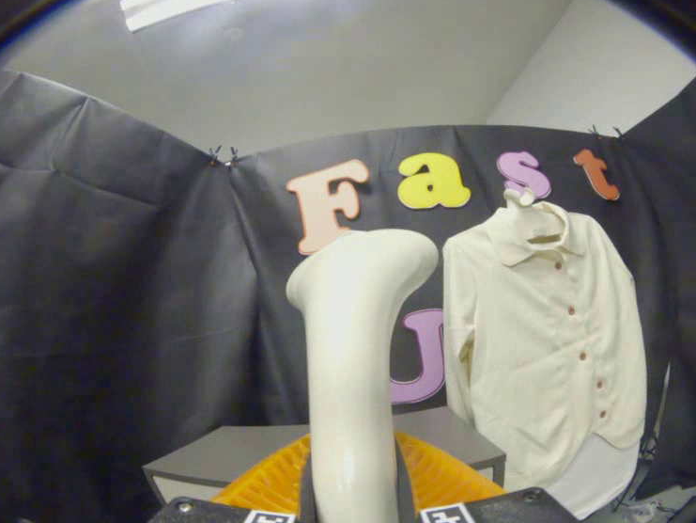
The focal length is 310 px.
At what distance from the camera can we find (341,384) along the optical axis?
0.110 meters

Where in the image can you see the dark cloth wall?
(79, 309)

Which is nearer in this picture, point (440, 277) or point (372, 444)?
point (372, 444)

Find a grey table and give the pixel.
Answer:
(220, 454)

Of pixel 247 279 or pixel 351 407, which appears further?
pixel 247 279

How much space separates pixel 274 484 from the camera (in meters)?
0.077

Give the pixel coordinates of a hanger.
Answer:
[521,203]

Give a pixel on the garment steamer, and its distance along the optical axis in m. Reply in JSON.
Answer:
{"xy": [355, 403], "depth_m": 0.105}

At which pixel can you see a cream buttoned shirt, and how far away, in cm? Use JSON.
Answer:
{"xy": [549, 346], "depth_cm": 42.5}

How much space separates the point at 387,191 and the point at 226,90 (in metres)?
1.620

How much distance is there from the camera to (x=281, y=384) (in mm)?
769

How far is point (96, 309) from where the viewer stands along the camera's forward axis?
1.493 ft

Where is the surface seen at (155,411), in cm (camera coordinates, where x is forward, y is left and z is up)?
(48.8, 42.2, -34.7)

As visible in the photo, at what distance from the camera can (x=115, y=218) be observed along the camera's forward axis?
21.37 inches

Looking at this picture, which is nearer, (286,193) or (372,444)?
(372,444)

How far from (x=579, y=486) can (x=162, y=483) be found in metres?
0.717

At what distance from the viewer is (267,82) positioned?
170.7cm

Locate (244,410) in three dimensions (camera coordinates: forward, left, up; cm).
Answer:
(65.8, 26.7, -42.0)

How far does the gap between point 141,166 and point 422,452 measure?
88.2 cm

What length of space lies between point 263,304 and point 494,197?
0.822m

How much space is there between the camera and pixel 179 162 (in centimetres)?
80.1

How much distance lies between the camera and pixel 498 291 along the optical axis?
1.573 feet
